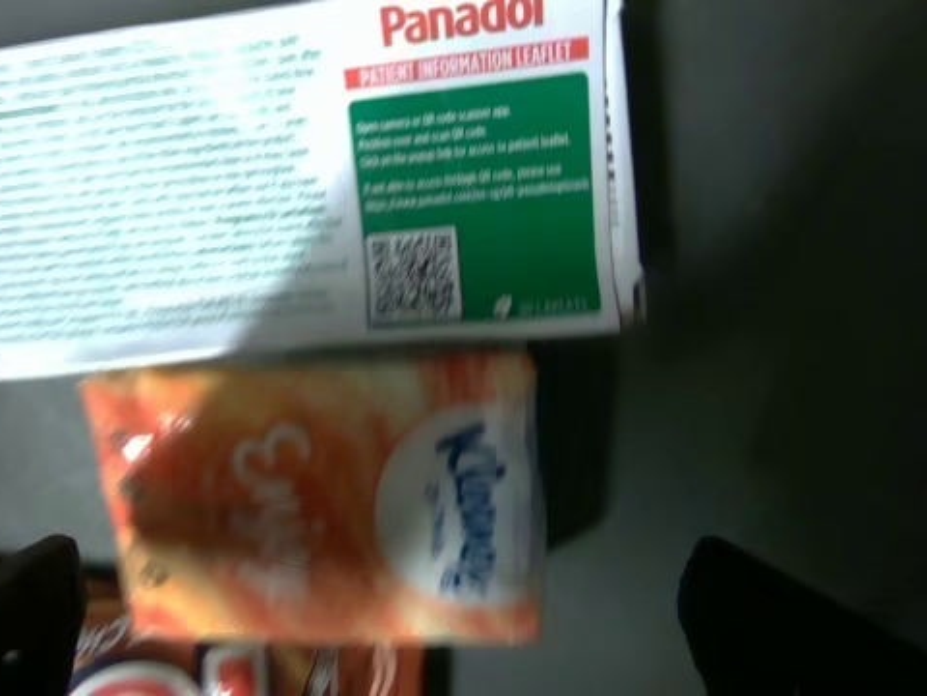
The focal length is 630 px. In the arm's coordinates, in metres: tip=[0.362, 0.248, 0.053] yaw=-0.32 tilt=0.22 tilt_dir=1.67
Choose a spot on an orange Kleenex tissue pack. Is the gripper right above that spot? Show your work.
Orange Kleenex tissue pack: at (333, 492)
Spot straight below the gripper: (374, 549)
Offset right in the picture ≈ -0.006 m
Offset up in the picture ≈ 0.009 m
Picture right, in the arm's axes = (cos(yaw), sin(yaw)) = (cos(-0.32), sin(-0.32)) = (0.949, -0.315)
Picture up, in the arm's axes = (-sin(yaw), cos(yaw)) = (0.315, 0.949)
Move = offset right * picture right + offset up * picture up = -0.006 * (0.949, -0.315) + 0.009 * (0.315, 0.949) = (-0.003, 0.010) m
New position = tip + move = (0.362, 0.248) + (-0.003, 0.010) = (0.359, 0.258) m
Length of the move = sqrt((-0.003)^2 + 0.010^2) = 0.010 m
Lined up (within 0.02 m)? 0.010 < 0.02, so yes
